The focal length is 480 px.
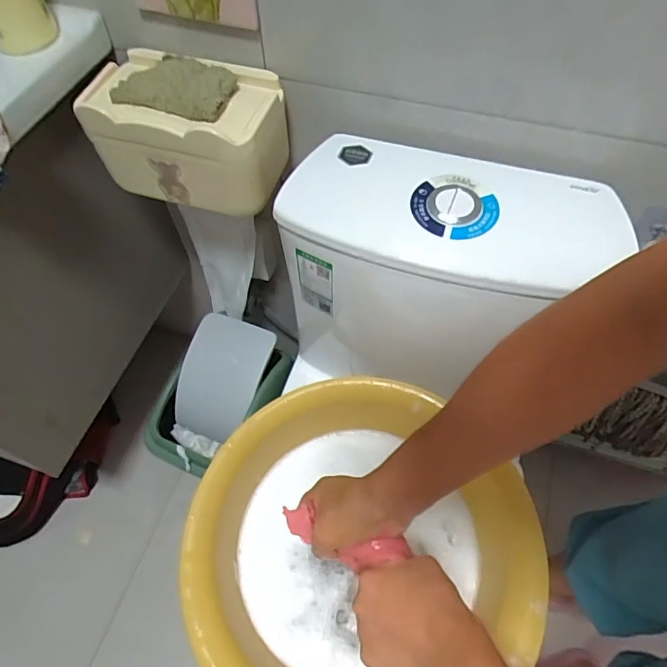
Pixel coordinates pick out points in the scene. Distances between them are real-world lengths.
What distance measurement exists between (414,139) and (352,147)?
7.3 centimetres

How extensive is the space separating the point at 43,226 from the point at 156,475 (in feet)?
1.996

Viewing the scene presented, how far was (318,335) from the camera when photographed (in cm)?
78.5

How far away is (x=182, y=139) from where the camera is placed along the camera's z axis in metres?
0.497

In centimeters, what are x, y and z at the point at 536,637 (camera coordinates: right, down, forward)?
(19.2, 28.8, 45.5)

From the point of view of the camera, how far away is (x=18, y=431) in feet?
2.349

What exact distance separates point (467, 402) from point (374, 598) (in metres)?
0.174

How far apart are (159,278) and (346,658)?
0.648 m

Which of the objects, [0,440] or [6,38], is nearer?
[6,38]

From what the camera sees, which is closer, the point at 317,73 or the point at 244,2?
the point at 244,2

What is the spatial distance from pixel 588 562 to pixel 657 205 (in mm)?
475

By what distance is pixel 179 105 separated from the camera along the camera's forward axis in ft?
1.653

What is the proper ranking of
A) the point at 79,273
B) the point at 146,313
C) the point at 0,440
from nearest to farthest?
1. the point at 0,440
2. the point at 79,273
3. the point at 146,313

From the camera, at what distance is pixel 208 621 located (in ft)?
1.557

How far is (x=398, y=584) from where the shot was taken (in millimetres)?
374

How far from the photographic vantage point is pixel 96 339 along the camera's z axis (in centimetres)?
86.8

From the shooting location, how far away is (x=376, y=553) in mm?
395

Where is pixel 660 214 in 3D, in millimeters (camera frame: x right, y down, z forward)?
(384, -140, 565)

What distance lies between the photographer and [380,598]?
0.372m

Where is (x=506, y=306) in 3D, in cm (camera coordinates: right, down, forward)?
(19.8, -3.1, 55.1)

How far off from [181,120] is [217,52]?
11.6 cm

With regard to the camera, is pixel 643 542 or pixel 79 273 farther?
pixel 79 273

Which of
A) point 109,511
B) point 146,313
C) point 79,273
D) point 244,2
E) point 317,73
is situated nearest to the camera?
point 244,2
